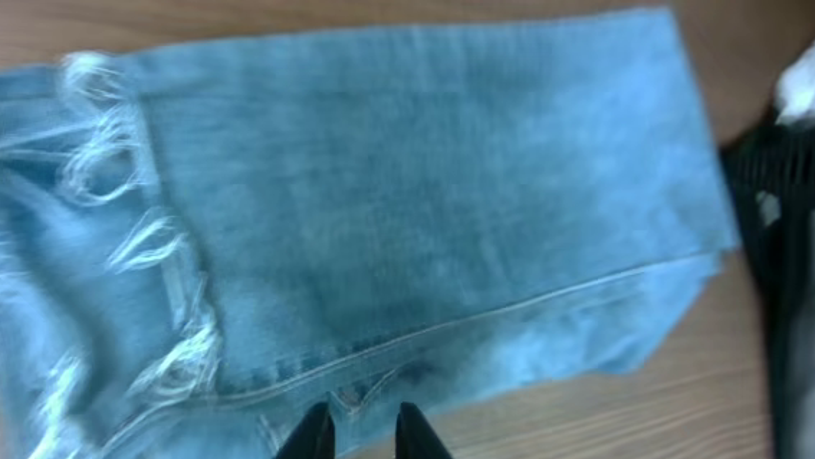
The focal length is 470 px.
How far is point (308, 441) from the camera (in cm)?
7.5
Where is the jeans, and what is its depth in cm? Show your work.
Position in the image: (362, 220)
Edges: (304, 35), (342, 455)
Apparent span = √((342 − 304)² + (455 − 35)²) = 422 px
Real span ≈ 21.7 cm
Depth = focal length × real span / apparent span = 470 × 21.7 / 422 = 24.2 cm
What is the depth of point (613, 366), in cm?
33.3
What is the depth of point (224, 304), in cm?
21.5
